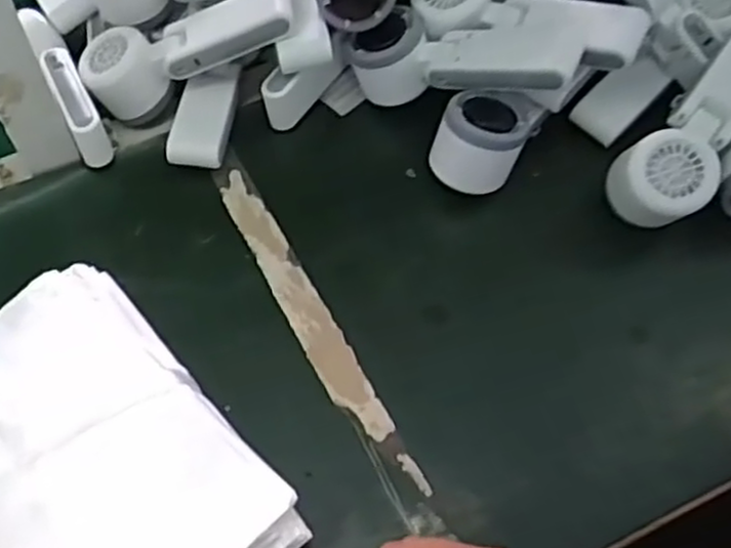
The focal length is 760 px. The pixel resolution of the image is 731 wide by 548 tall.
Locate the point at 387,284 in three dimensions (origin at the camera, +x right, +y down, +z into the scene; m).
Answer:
(0.014, 0.007, 0.538)

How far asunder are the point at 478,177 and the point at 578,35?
0.112m

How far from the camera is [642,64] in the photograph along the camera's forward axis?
0.594 meters

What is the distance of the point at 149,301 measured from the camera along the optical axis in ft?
1.677

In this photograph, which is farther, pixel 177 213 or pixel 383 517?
pixel 177 213

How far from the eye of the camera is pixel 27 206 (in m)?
0.532

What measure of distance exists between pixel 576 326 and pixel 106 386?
292 millimetres

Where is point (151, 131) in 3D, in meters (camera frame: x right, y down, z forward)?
(-0.164, -0.109, 0.574)

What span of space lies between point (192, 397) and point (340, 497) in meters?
0.108

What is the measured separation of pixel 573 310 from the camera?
512mm

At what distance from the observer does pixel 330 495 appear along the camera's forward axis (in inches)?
18.00

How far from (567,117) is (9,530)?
1.537 ft

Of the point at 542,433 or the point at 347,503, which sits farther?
the point at 542,433

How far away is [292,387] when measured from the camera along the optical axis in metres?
0.489

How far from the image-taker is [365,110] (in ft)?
2.000

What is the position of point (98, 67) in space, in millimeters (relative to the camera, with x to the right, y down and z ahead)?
(-198, -154, 553)

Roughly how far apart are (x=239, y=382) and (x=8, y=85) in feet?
0.812

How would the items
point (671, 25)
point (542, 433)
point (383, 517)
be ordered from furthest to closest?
point (671, 25), point (542, 433), point (383, 517)

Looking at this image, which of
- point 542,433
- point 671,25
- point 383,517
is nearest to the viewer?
point 383,517

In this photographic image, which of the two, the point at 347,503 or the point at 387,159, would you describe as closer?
the point at 347,503

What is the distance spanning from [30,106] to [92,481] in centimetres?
26.6

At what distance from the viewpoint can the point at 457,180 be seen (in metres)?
0.556

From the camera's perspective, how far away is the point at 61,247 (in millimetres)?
522
